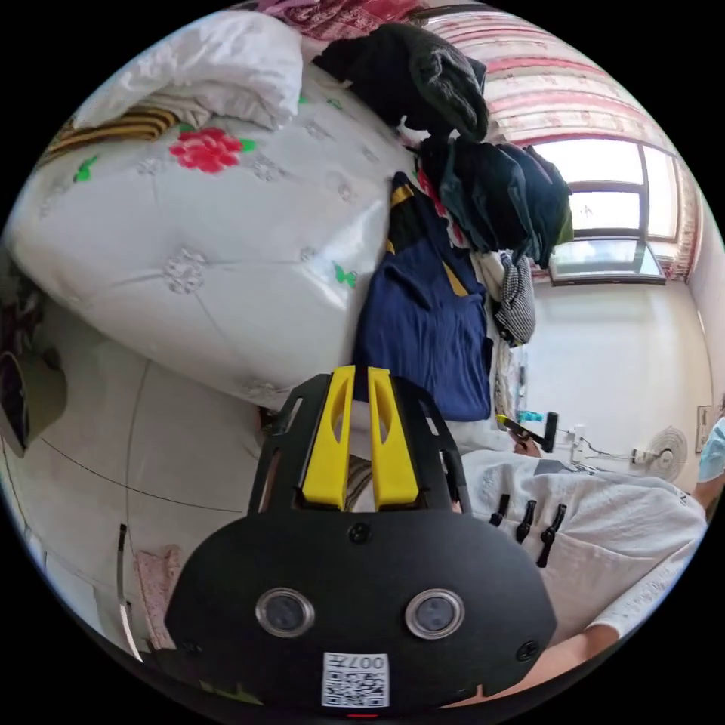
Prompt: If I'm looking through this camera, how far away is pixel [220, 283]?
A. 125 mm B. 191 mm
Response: A.

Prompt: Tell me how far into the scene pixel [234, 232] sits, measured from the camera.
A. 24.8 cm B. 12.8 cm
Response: B.

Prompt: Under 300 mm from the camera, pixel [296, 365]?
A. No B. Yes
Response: B.

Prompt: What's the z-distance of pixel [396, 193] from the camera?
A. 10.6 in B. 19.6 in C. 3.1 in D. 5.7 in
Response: A.

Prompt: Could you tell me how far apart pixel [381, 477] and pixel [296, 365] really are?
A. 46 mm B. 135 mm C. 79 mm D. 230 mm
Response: B.

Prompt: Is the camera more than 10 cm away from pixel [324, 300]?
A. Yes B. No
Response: A.

